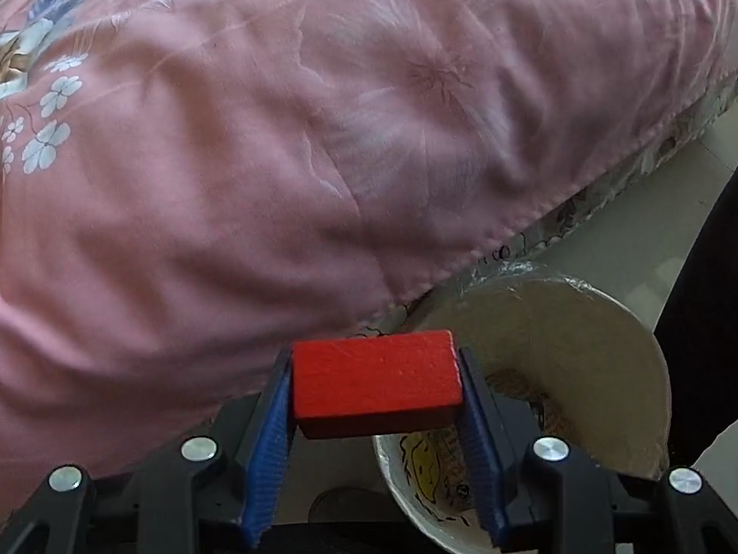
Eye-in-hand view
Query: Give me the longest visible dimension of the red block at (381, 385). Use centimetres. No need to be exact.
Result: I make the red block at (381, 385) about 4 cm.
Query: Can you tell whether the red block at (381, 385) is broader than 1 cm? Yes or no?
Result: yes
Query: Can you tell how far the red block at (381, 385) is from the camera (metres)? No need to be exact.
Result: That's 0.10 m.
